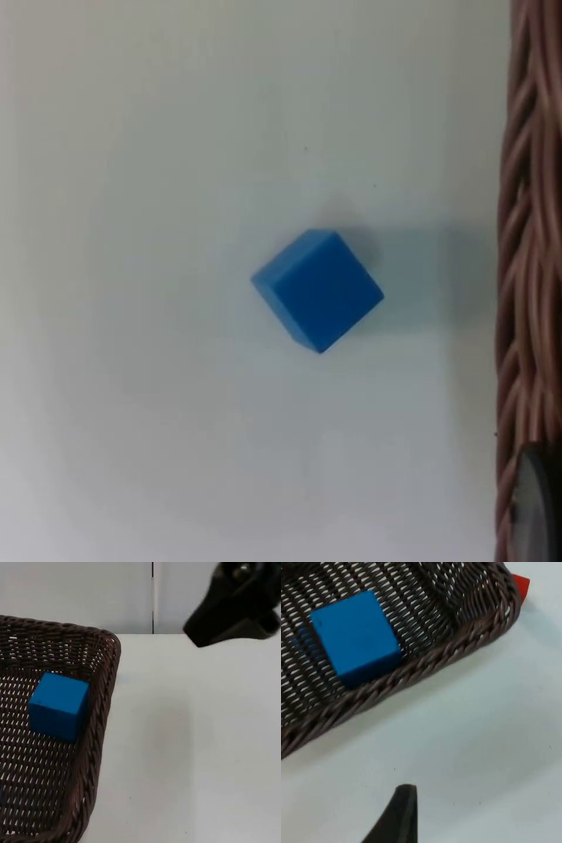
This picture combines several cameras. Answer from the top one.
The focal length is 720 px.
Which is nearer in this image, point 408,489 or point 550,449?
point 550,449

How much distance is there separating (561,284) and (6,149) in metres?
0.181

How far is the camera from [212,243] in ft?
0.837

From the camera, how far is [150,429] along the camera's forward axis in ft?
0.831

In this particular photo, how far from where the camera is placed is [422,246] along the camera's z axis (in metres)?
0.277

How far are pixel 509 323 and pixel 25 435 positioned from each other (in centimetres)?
16.5

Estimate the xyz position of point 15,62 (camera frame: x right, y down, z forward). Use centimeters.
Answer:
(-8.4, -6.9, 23.5)

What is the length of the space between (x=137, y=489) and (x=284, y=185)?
0.392 ft

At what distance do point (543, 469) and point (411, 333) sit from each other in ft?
0.583

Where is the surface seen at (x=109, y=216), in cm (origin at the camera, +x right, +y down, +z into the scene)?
(-5.7, -2.2, 24.5)

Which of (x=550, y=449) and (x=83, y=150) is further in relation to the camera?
(x=83, y=150)

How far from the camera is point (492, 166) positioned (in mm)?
283

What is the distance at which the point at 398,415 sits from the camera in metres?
0.278

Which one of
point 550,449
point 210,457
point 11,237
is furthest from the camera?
point 210,457

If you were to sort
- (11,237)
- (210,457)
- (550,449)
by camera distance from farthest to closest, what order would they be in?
(210,457)
(11,237)
(550,449)

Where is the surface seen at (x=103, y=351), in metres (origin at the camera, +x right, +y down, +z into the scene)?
(-0.060, 0.024, 0.247)

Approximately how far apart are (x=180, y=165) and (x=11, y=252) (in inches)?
2.41

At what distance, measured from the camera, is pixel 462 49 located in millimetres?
276

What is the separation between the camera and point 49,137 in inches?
9.41

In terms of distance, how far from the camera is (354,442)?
274 millimetres

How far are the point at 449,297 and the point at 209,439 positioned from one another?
4.26 inches

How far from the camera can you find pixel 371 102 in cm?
26.8

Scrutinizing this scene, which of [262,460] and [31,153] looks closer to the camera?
[31,153]
